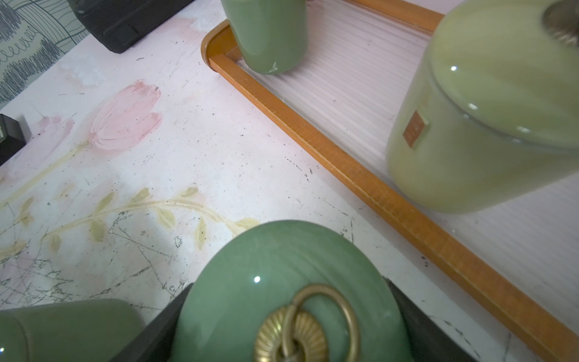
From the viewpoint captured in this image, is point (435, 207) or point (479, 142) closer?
point (479, 142)

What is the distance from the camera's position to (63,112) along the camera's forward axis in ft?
0.980

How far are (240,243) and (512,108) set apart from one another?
0.351 ft

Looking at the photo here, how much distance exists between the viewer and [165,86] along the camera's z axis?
10.79 inches

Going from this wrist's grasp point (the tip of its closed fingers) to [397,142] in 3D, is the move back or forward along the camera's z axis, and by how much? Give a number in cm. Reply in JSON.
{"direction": "forward", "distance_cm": 3.3}

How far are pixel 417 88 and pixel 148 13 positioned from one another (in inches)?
15.91

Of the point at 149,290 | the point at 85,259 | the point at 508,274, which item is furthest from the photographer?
the point at 85,259

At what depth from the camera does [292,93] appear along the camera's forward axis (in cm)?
21.8

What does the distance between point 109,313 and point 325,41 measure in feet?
1.019

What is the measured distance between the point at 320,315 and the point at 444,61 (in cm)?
10.2

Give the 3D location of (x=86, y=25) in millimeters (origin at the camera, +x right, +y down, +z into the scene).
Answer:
(-285, -201, 287)

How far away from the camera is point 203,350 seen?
0.063 m

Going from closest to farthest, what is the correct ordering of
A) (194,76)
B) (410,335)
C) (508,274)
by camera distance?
(410,335)
(508,274)
(194,76)

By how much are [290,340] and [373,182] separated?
0.119 meters

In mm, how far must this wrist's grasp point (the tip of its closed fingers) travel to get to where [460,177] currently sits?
99

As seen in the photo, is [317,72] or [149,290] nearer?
[149,290]

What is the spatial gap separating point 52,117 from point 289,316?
0.438m

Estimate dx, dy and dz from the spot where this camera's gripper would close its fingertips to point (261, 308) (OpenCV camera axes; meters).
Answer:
(-0.009, -0.011, -0.030)

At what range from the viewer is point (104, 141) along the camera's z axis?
0.257 meters

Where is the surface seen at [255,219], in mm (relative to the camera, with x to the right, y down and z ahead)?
(-27, 35, 180)

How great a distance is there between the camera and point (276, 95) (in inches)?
8.71

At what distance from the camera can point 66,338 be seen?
12.0cm

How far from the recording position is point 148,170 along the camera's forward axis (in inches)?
8.85

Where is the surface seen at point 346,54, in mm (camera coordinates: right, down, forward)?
(66, -125, 222)

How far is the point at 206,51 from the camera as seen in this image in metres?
0.229

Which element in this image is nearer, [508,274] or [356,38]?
[508,274]

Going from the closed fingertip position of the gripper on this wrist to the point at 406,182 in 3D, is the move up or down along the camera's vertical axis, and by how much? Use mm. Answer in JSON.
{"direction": "up", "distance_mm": 47}
